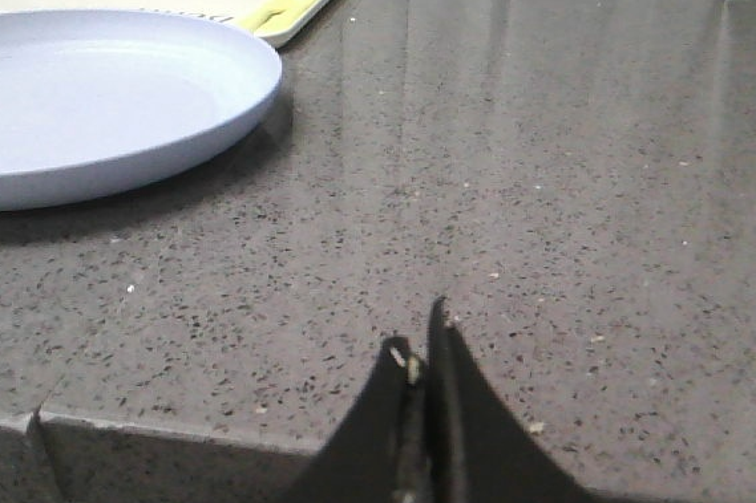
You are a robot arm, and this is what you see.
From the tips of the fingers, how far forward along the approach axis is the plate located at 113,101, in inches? 10 inches
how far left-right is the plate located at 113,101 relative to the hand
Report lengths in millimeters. left: 170 millimeters
